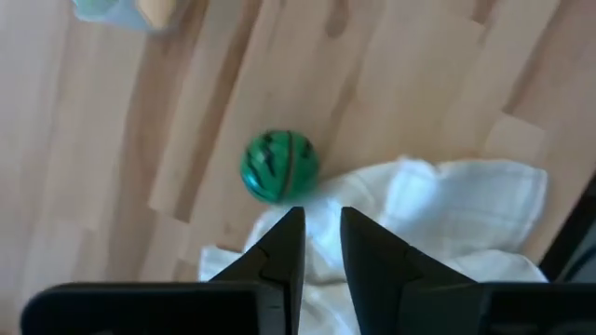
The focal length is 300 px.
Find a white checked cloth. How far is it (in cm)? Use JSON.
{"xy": [460, 207], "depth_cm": 23.8}
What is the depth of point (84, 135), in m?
0.285
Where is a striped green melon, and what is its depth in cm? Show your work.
Pixel: (280, 161)
Edges: (245, 183), (313, 149)
Apparent size = √((313 - 245)² + (183 - 149)²) = 76 px
Actual size ≈ 5.7 cm
Distance = focal length × actual size / apparent size = 300 × 5.7 / 76 = 22.5 cm
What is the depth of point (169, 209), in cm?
29.5
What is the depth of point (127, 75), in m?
0.268
